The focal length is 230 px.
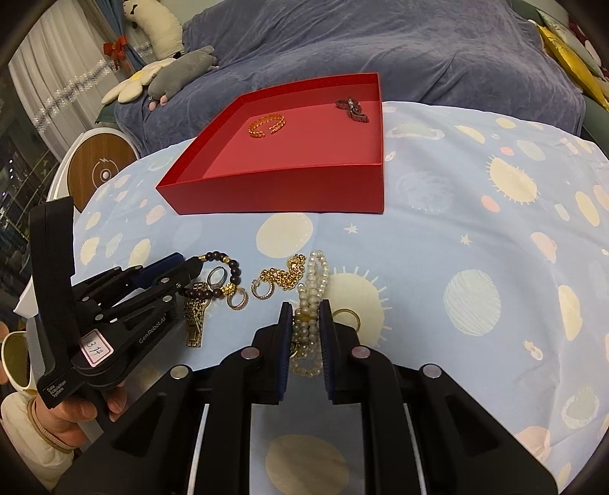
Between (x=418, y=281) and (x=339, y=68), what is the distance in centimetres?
74.6

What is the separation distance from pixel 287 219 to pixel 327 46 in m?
0.844

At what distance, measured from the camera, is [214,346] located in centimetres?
15.7

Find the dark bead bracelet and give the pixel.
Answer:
(224,259)

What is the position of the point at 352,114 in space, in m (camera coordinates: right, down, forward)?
(0.063, -0.175, 0.269)

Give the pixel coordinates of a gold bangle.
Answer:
(267, 125)

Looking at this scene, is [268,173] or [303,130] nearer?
[268,173]

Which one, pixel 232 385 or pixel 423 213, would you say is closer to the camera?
pixel 232 385

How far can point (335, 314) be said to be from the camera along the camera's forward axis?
150mm

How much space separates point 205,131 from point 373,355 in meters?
0.337

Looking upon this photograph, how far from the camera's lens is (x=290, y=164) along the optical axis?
255 mm

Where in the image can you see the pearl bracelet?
(313, 280)

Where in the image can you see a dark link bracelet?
[353,109]

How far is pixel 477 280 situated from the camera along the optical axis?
0.132 m

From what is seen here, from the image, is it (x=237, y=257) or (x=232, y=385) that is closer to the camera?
(x=232, y=385)

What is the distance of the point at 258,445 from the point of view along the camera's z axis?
0.355 feet

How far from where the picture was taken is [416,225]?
0.560ft

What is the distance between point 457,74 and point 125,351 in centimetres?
92.8

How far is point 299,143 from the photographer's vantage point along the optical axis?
0.904 ft

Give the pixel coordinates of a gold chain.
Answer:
[283, 275]

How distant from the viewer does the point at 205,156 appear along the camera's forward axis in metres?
0.294

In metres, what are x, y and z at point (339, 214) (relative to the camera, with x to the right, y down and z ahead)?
(0.029, -0.028, 0.196)

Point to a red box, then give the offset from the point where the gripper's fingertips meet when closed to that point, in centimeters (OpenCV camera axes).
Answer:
(281, 190), offset (-2.0, -8.3, 5.9)
